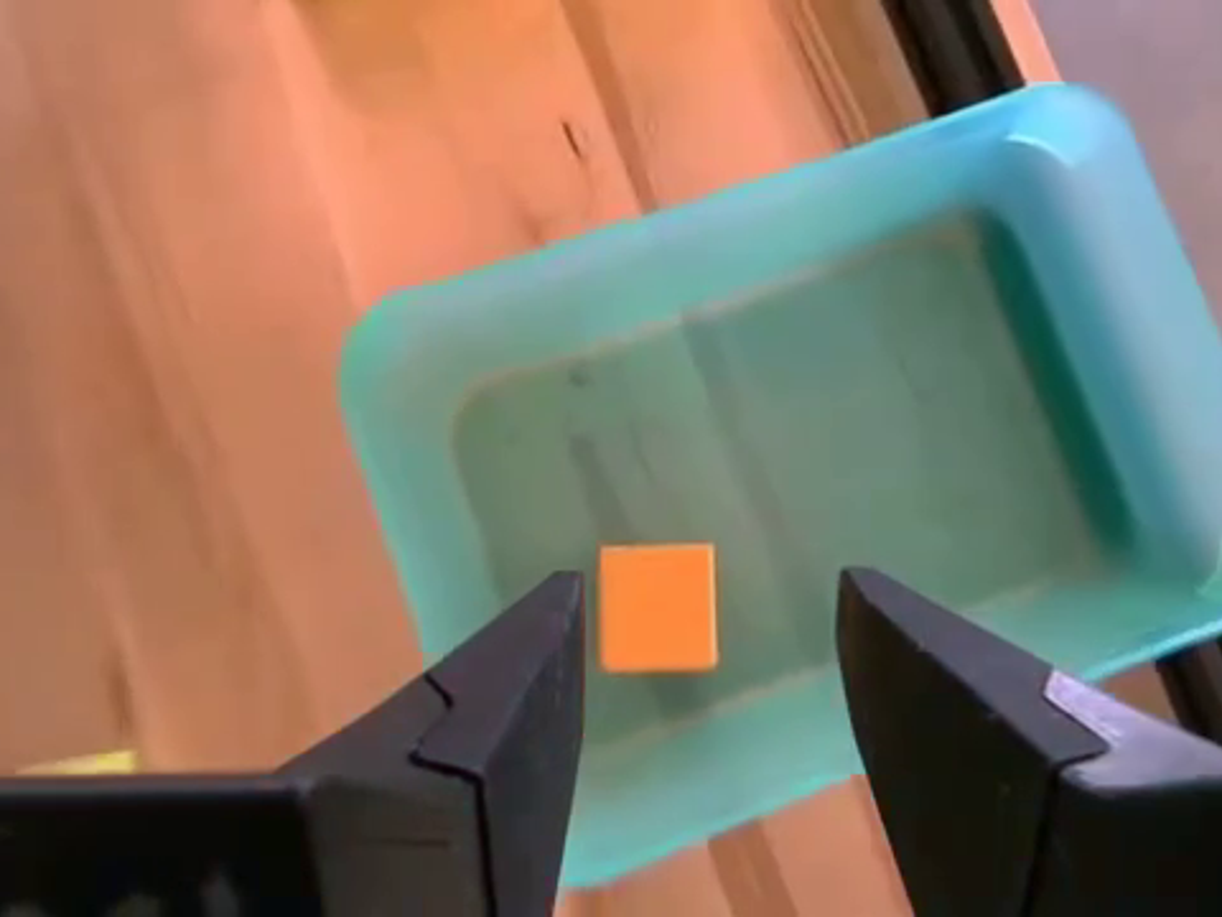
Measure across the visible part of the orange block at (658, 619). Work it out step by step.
True span ≈ 3.1 cm
Edge pixels: (658, 546), (658, 671)
Span in the image = 671 − 546 = 125 px
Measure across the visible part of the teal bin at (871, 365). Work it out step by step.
True span ≈ 18.9 cm
Edge pixels: (415, 621), (1205, 304)
Span in the image = √((1205 − 415)² + (621 − 304)²) = 851 px
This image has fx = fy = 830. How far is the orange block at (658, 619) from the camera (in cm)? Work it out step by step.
Distance from the camera = focal length × true span ÷ span in the image = 830 × 3.1 ÷ 125 = 20.6 cm
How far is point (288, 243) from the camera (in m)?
0.24
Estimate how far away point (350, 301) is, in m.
0.24
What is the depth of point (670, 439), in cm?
24.2
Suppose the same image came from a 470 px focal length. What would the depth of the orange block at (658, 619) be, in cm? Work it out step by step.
Distance from the camera = focal length × true span ÷ span in the image = 470 × 3.1 ÷ 125 = 11.7 cm
